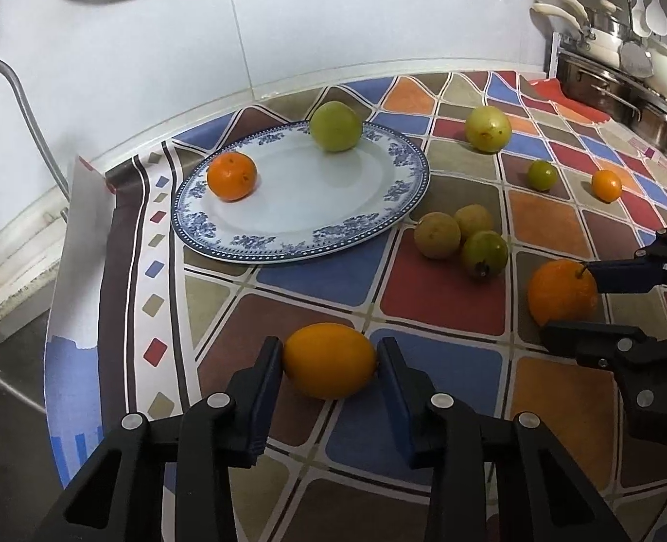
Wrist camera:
Between point x=225, y=235 and point x=227, y=306, the greater distance from the camera belongs to point x=225, y=235.
The distance between the lens and point x=334, y=437 is 11.3 centimeters.
Between point x=258, y=205 and point x=227, y=306, the distance is 9.4 centimeters.
From the lens, point x=258, y=205 is about 22.5 centimeters away.
Seen from the camera, point x=324, y=413 lies at a depth of 12.0 centimeters.
The depth of point x=223, y=257 is 17.4 centimeters.
